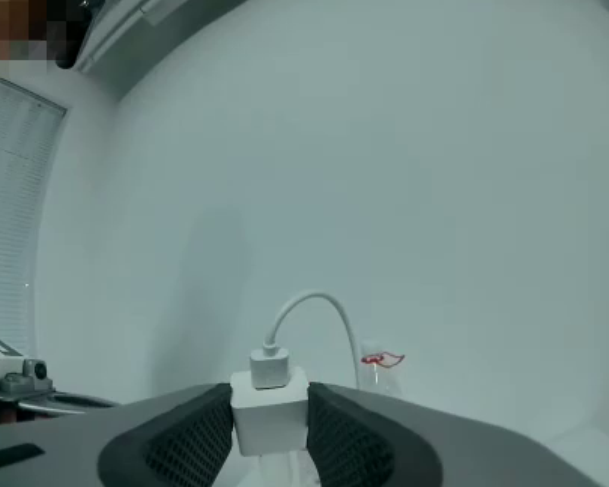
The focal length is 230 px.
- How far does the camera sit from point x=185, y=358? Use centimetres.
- 52.4 centimetres
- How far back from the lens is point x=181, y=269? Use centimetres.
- 59.4 centimetres
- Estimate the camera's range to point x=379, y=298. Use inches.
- 16.5 inches
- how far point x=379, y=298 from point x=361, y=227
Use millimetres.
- 143 millimetres
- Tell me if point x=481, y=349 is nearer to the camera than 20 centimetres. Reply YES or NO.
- NO
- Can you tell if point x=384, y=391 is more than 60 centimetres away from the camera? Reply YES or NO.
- NO
